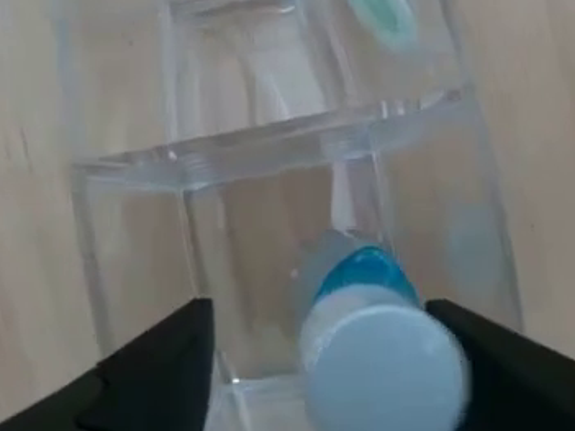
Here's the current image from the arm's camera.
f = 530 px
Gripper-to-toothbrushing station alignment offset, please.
0 cm left, 1 cm up
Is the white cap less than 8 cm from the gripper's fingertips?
yes
